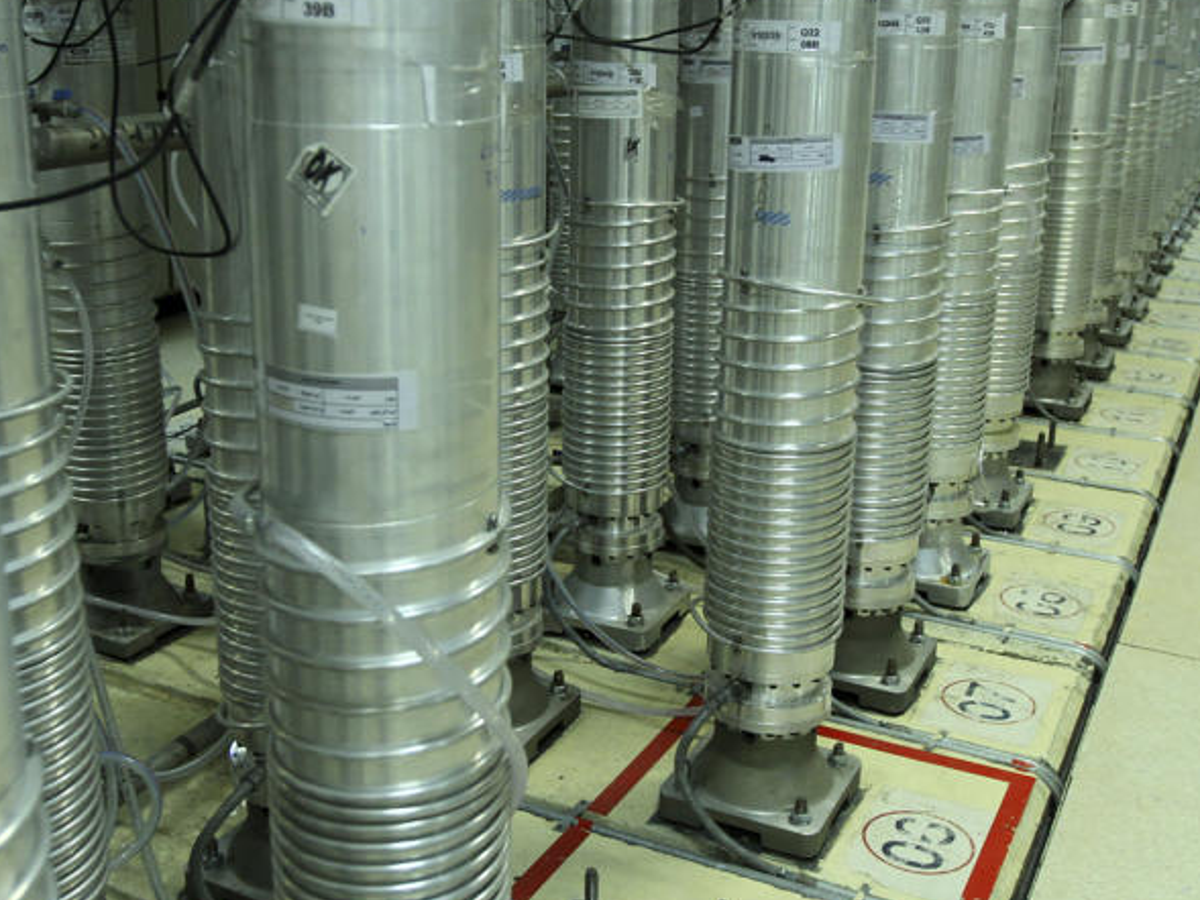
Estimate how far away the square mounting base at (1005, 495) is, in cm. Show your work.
Edge pixels: (1001, 457), (1001, 532)
Actual size ≈ 23.4 cm
Apparent size = 532 − 457 = 75 px
Focal length ≈ 1370 px
Depth = focal length × actual size ÷ apparent size = 1370 × 23.4 ÷ 75 = 427.4 cm
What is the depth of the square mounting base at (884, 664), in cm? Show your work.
Edge pixels: (886, 612), (886, 715)
Actual size ≈ 24.3 cm
Apparent size = 715 − 612 = 103 px
Depth = focal length × actual size ÷ apparent size = 1370 × 24.3 ÷ 103 = 323.2 cm
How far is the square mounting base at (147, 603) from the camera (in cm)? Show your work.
Edge pixels: (85, 609), (213, 609)
Actual size ≈ 32.9 cm
Apparent size = 213 − 85 = 128 px
Depth = focal length × actual size ÷ apparent size = 1370 × 32.9 ÷ 128 = 352.1 cm
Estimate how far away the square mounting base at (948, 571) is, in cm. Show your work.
Edge pixels: (952, 522), (952, 610)
Actual size ≈ 24.0 cm
Apparent size = 610 − 522 = 88 px
Depth = focal length × actual size ÷ apparent size = 1370 × 24.0 ÷ 88 = 373.6 cm
